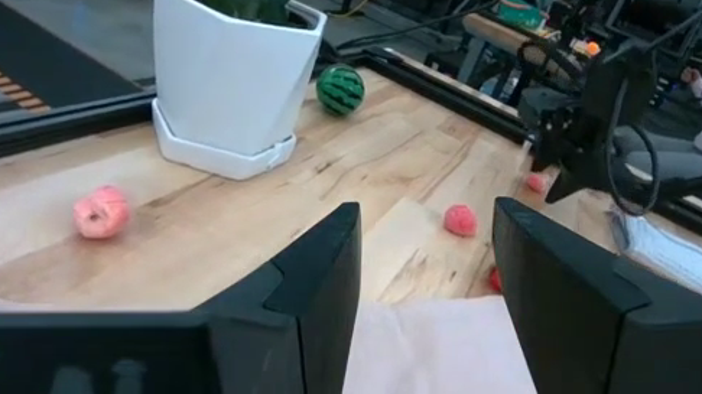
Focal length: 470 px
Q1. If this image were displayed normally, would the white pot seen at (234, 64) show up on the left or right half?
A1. Left

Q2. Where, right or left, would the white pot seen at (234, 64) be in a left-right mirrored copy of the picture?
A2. Right

